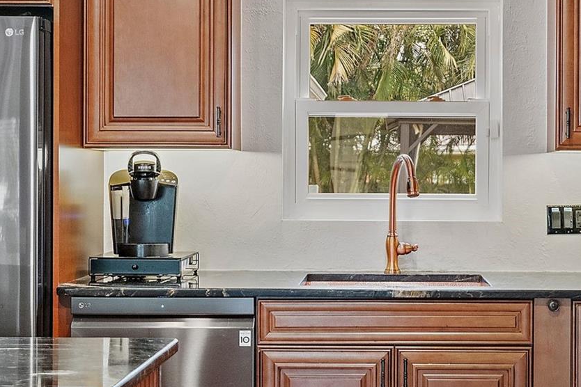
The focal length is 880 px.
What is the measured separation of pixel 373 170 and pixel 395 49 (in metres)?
0.49

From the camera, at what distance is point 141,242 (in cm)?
316

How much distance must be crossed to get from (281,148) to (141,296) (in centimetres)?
88

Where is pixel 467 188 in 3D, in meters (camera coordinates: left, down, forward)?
(-0.71, -0.02, 3.46)

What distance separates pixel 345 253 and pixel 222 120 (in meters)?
0.73

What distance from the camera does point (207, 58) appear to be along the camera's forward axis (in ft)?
10.3

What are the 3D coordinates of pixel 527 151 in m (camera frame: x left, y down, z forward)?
(-0.92, -0.17, 3.35)

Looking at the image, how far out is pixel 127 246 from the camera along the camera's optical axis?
313cm

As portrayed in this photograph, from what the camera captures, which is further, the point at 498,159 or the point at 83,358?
the point at 498,159

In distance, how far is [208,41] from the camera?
314 centimetres

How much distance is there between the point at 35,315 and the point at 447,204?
1576 millimetres

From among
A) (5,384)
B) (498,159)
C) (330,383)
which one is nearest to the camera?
(5,384)

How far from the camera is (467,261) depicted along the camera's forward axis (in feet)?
11.1

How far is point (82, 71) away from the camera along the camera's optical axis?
3.17m

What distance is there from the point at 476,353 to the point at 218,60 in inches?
53.3

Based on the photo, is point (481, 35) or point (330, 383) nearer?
point (330, 383)

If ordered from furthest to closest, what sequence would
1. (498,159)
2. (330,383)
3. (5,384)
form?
(498,159) > (330,383) > (5,384)

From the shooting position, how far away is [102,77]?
10.4 feet

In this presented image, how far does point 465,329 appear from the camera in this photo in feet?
9.24

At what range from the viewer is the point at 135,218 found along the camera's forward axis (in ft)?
10.4

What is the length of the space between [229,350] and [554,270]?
4.35 feet

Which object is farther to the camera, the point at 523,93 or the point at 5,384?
the point at 523,93

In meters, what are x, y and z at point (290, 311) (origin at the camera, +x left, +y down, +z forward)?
(0.00, 0.39, 2.86)
